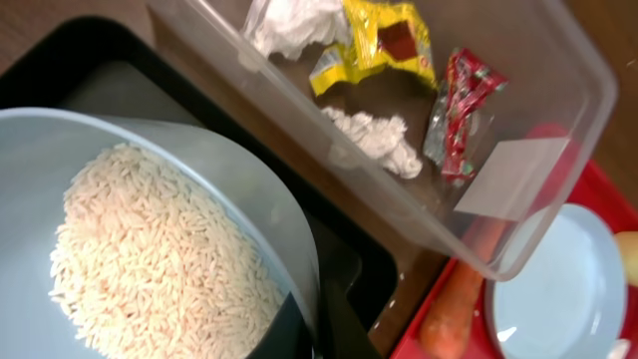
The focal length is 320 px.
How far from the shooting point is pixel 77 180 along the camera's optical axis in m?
0.118

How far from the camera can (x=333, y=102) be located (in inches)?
10.63

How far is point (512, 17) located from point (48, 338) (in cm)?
33.1

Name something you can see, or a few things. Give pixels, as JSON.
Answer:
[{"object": "pale blue bowl", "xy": [234, 174]}]

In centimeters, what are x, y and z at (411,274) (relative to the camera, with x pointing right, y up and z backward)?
(8.3, -8.5, -29.2)

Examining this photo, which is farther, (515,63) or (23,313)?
(515,63)

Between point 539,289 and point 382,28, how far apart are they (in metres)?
0.308

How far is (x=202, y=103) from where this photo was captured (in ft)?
0.679

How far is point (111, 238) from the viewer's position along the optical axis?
121 mm

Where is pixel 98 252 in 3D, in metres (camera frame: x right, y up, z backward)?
(-0.084, -0.027, -0.122)

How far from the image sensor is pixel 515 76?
0.278 meters

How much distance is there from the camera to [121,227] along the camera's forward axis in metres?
0.120

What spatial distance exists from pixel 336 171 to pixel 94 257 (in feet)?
0.601

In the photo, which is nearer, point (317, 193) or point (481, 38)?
point (317, 193)

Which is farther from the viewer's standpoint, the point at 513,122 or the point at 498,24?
the point at 513,122

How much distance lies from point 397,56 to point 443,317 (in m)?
0.213

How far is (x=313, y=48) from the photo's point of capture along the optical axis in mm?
266

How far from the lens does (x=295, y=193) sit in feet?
0.794
